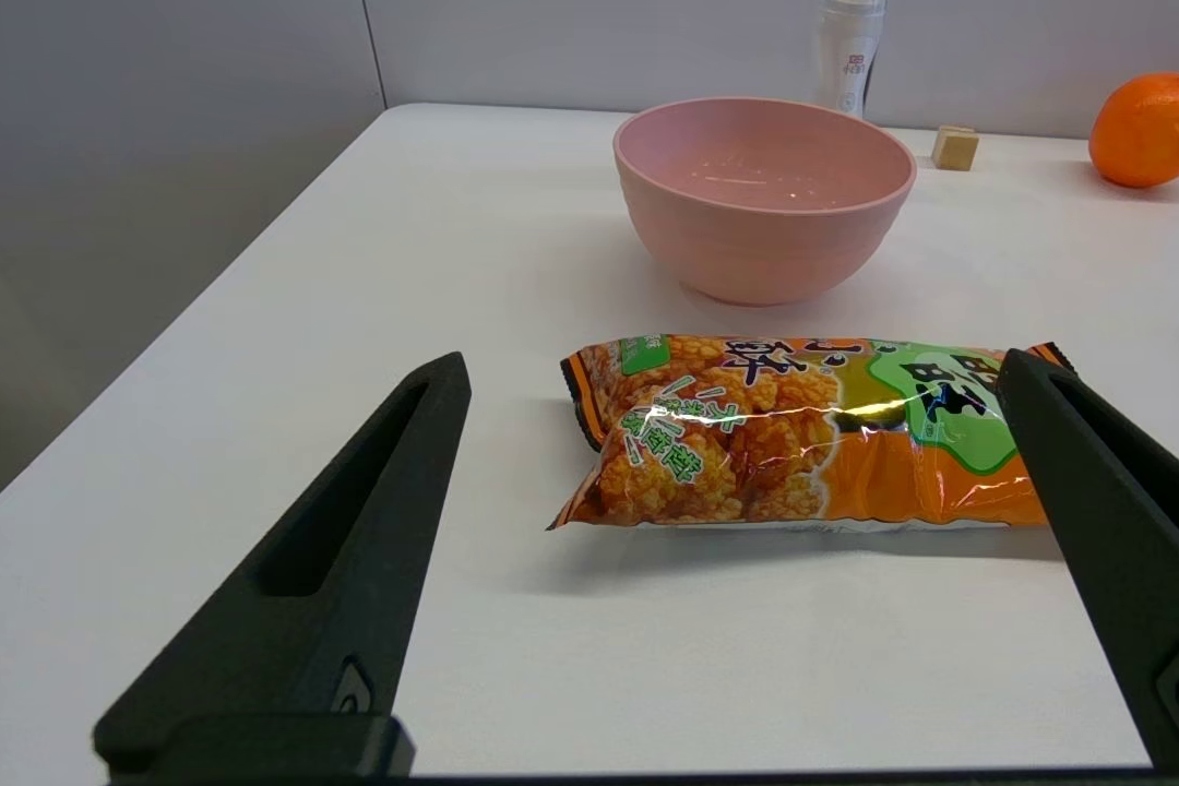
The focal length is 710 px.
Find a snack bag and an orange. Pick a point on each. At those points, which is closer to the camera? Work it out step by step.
Snack bag: pixel (810, 430), depth: about 23.5 cm
Orange: pixel (1154, 127), depth: about 48.0 cm
Compare the depths: 23.5 < 48.0
Closer to the camera: snack bag
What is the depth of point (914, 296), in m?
0.389
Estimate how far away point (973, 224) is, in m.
0.464
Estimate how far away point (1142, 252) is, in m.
0.444
